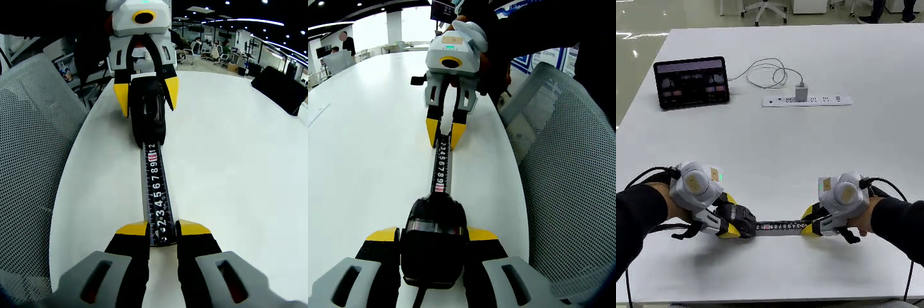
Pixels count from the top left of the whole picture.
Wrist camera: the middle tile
Q1. At what distance from the camera does the blade at (440, 168) appear?
A. 0.20 meters
B. 0.09 meters
C. 0.13 meters
A1. A

Q2. Please tell me the depth of the case at (434, 237) as seen from the camera.
A. 0.14 meters
B. 0.27 meters
C. 0.07 meters
A2. C

Q3. At what distance from the camera does the spot at (459, 84) appear?
A. 0.60 meters
B. 0.21 meters
C. 1.01 meters
D. 0.35 meters
A3. B

Q4. distance camera the spot at (356, 237)
A. 0.07 meters
B. 0.11 meters
A4. B

Q5. How far into the scene is the spot at (408, 160), counting from the camera?
A. 0.10 meters
B. 0.14 meters
C. 0.21 meters
A5. C

Q6. What distance separates the spot at (466, 211) from the camera?
A. 0.33 meters
B. 0.17 meters
A6. B

Q7. From the camera, how far is the spot at (389, 56)?
A. 2.12 meters
B. 0.99 meters
A7. B

